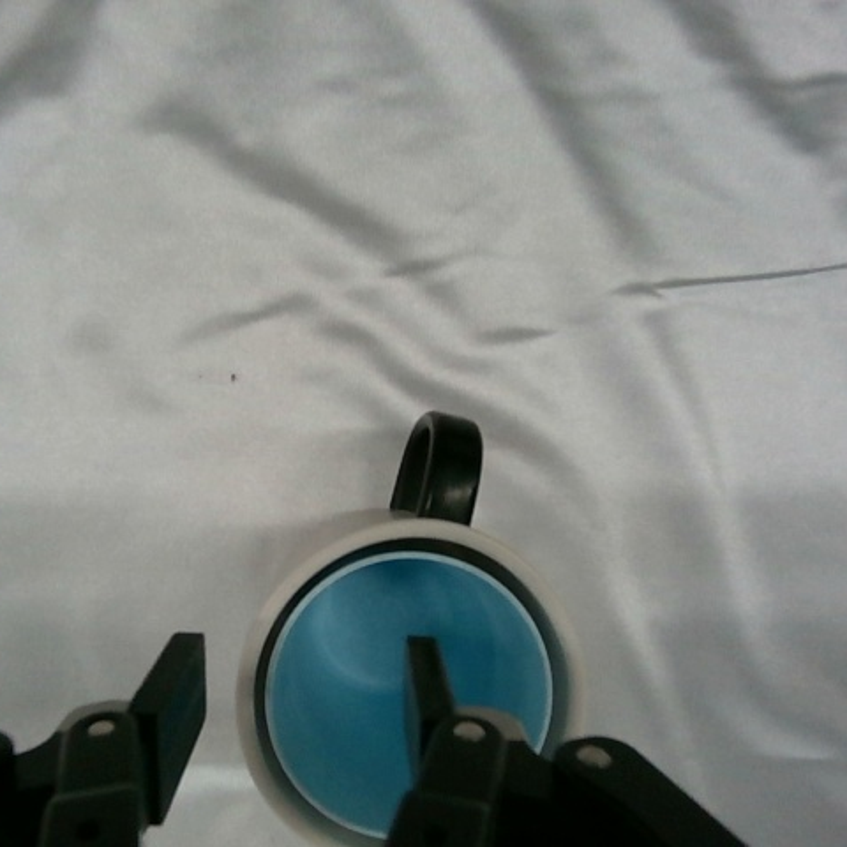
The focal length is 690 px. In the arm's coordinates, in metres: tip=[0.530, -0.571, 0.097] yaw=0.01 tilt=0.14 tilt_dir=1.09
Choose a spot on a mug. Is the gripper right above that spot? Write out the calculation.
Mug: at (327, 724)
Going straight down, the gripper lands at: (302, 650)
Error right in the picture: about 0.007 m
Error up in the picture: about -0.023 m
Picture right, in the arm's axes = (cos(yaw), sin(yaw)) = (cos(0.01), sin(0.01)) = (1.000, 0.010)
Picture up, in the arm's axes = (-sin(yaw), cos(yaw)) = (-0.010, 1.000)
Move = error right * picture right + error up * picture up = 0.007 * (1.000, 0.010) + (-0.023) * (-0.010, 1.000) = (0.007, -0.023) m
New position = tip + move = (0.530, -0.571) + (0.007, -0.023) = (0.537, -0.594) m
Distance to move = sqrt(0.007^2 + (-0.023)^2) = 0.024 m
Lined up (within 0.02 m)? 0.024 >= 0.02, so no
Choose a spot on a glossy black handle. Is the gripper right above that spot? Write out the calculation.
Glossy black handle: at (440, 466)
Going straight down, the gripper lands at: (302, 650)
Error right in the picture: about 0.041 m
Error up in the picture: about 0.053 m
Picture right, in the arm's axes = (cos(yaw), sin(yaw)) = (cos(0.01), sin(0.01)) = (1.000, 0.010)
Picture up, in the arm's axes = (-sin(yaw), cos(yaw)) = (-0.010, 1.000)
Move = error right * picture right + error up * picture up = 0.041 * (1.000, 0.010) + 0.053 * (-0.010, 1.000) = (0.040, 0.053) m
New position = tip + move = (0.530, -0.571) + (0.040, 0.053) = (0.570, -0.518) m
Distance to move = sqrt(0.040^2 + 0.053^2) = 0.066 m
Lined up (within 0.02 m)? 0.066 >= 0.02, so no
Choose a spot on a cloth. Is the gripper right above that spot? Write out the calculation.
Cloth: at (138, 272)
Going straight down, the gripper lands at: (302, 650)
Error right in the picture: about -0.062 m
Error up in the picture: about 0.129 m
Picture right, in the arm's axes = (cos(yaw), sin(yaw)) = (cos(0.01), sin(0.01)) = (1.000, 0.010)
Picture up, in the arm's axes = (-sin(yaw), cos(yaw)) = (-0.010, 1.000)
Move = error right * picture right + error up * picture up = -0.062 * (1.000, 0.010) + 0.129 * (-0.010, 1.000) = (-0.063, 0.128) m
New position = tip + move = (0.530, -0.571) + (-0.063, 0.128) = (0.467, -0.443) m
Distance to move = sqrt((-0.063)^2 + 0.128^2) = 0.143 m
Lined up (within 0.02 m)? 0.143 >= 0.02, so no
